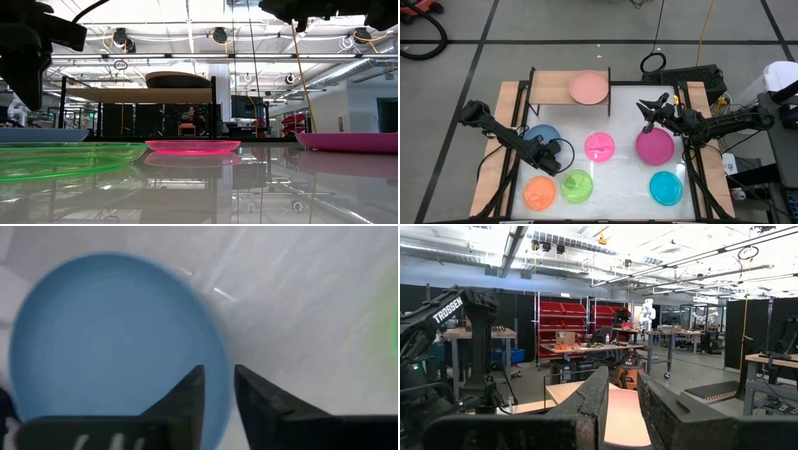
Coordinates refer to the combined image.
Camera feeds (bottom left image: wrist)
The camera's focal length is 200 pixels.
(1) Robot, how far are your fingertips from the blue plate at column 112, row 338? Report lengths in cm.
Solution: 12
